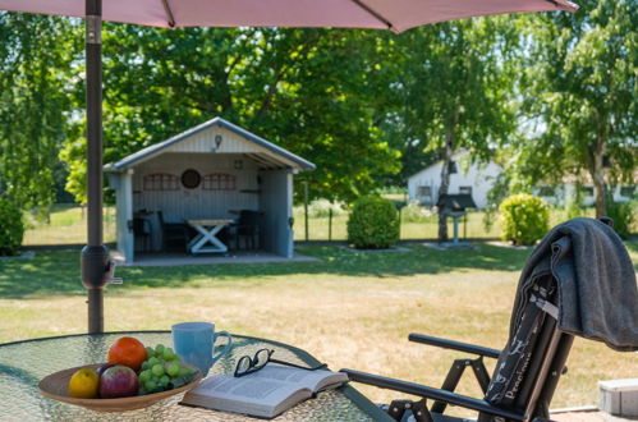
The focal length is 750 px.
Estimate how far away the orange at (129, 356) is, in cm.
223.2
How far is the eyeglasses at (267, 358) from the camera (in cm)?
262.8
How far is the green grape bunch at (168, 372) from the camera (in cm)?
217.8
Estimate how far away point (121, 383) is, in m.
2.098
